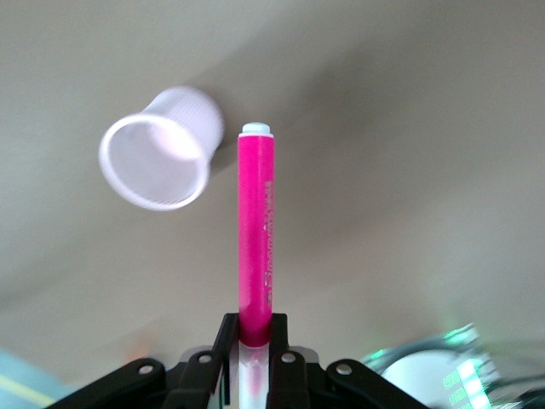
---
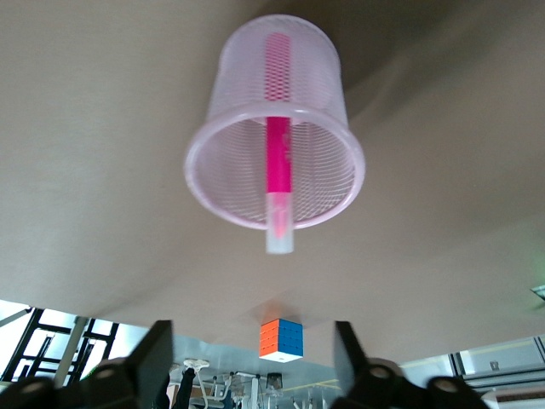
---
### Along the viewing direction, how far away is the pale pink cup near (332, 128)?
13.5 cm

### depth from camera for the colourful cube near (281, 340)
60.6 cm

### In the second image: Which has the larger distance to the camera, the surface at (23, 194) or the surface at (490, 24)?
the surface at (23, 194)

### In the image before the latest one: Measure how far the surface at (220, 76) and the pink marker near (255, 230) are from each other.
24.2 cm

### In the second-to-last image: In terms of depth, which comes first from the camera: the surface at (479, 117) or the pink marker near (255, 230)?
the pink marker near (255, 230)

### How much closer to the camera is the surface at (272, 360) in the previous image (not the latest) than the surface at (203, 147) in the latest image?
5.1 cm

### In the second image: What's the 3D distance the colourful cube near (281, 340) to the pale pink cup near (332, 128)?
54.6 cm

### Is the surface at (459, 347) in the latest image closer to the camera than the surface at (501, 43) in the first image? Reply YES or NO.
NO

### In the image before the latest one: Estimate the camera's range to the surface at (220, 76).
32.6 cm

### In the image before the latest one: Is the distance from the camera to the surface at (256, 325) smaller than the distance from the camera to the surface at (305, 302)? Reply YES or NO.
YES

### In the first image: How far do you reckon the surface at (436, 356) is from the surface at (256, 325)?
55.5 cm

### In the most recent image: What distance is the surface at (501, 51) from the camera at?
20.7 cm

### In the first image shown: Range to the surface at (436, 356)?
57.1 cm

